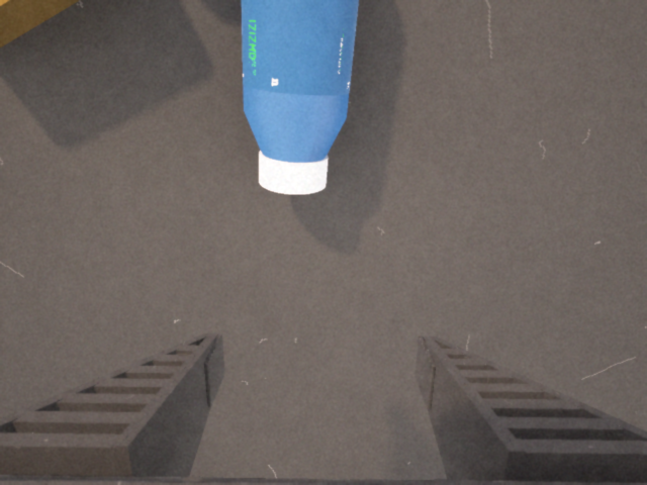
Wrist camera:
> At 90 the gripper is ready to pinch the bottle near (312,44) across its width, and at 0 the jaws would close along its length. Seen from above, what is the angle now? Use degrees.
~86 deg
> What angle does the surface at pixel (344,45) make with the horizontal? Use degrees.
~54 deg
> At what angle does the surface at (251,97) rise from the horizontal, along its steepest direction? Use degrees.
~52 deg
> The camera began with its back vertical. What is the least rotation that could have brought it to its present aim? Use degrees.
~62 deg
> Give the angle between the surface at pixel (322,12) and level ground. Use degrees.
~24 deg
